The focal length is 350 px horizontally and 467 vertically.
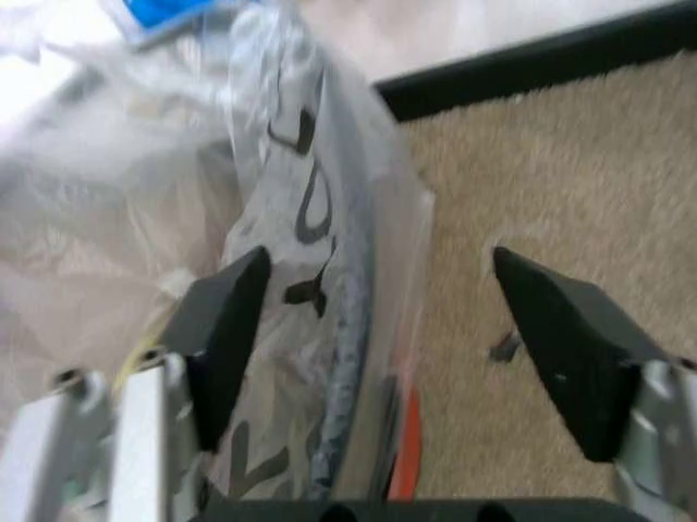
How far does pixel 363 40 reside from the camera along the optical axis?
37.5cm

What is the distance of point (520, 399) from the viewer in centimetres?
30.3

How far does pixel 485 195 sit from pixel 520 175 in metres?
0.039

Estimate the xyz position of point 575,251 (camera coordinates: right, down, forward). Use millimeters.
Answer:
(217, -9, 329)

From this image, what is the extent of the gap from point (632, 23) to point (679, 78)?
68mm

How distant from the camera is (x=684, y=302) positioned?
28.9 centimetres

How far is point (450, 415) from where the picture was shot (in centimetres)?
31.8

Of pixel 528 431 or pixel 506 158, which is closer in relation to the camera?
pixel 528 431

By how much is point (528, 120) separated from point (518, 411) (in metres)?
0.240

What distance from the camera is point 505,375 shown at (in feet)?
1.028

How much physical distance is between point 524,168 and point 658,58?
15.5 cm

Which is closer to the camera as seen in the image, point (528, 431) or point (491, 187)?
point (528, 431)

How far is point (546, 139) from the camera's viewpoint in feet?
1.236

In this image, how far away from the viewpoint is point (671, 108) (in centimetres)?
34.5

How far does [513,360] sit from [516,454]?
59mm

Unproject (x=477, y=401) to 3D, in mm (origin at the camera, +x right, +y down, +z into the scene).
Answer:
(118, 91, 314)

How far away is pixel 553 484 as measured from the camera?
0.276 meters

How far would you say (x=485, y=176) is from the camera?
38.5cm

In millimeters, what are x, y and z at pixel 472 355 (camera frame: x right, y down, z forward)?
(118, 63, 328)

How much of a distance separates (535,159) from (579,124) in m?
0.053
